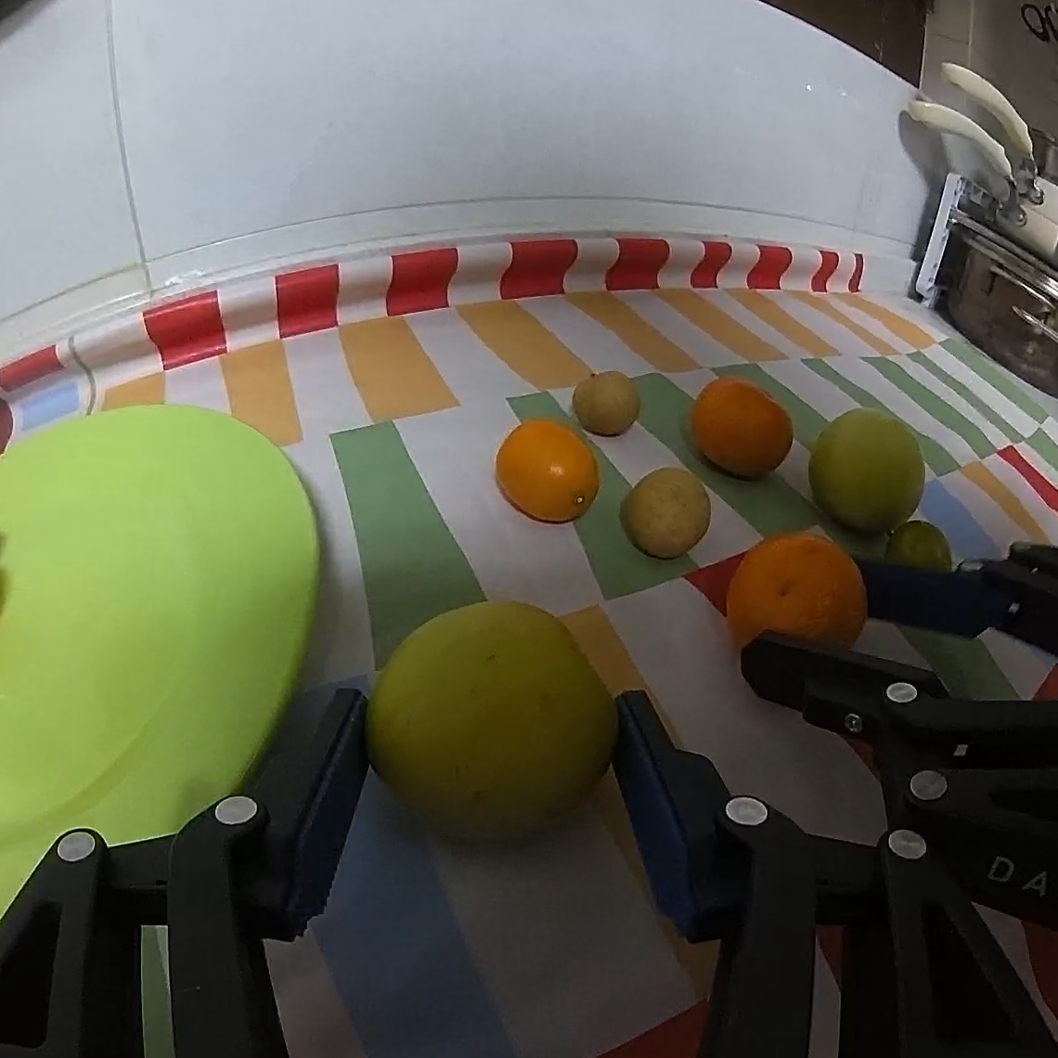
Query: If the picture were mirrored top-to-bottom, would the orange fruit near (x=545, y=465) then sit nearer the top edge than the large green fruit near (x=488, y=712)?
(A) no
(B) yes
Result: A
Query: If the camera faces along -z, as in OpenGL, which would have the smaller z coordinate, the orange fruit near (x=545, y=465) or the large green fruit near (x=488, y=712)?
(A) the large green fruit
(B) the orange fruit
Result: B
